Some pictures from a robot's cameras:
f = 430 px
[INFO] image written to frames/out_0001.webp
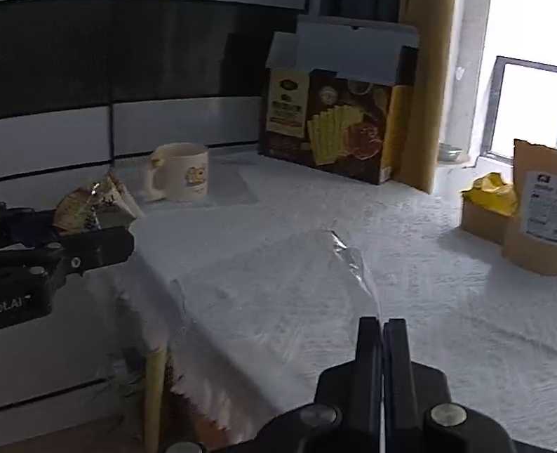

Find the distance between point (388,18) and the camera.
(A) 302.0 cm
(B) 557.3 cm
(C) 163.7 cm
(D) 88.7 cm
D

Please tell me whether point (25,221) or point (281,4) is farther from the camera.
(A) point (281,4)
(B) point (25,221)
A

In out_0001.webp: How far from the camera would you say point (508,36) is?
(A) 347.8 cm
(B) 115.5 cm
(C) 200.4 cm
C

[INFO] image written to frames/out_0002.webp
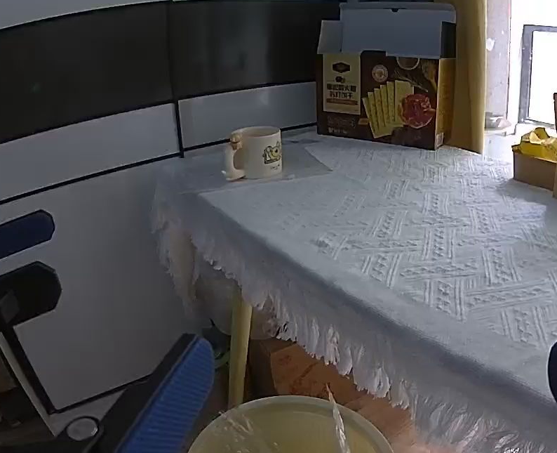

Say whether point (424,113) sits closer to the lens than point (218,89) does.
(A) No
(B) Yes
B

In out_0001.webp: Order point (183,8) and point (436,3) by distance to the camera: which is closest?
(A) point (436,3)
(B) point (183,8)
A

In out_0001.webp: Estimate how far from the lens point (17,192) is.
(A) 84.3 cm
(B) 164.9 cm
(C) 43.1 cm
A

